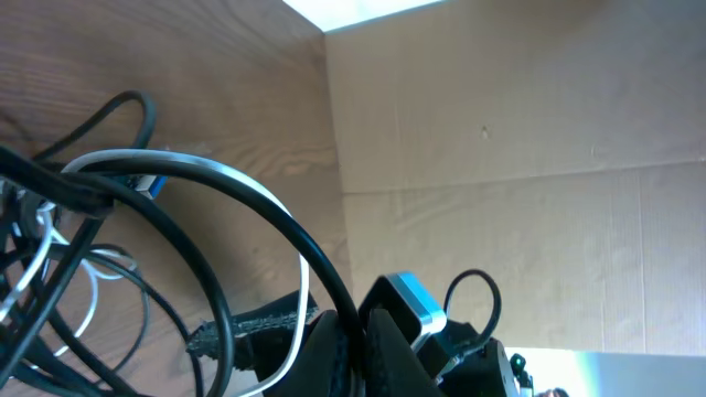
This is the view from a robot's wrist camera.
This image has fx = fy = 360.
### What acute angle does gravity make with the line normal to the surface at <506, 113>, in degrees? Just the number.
90

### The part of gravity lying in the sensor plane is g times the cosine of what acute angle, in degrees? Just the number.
21

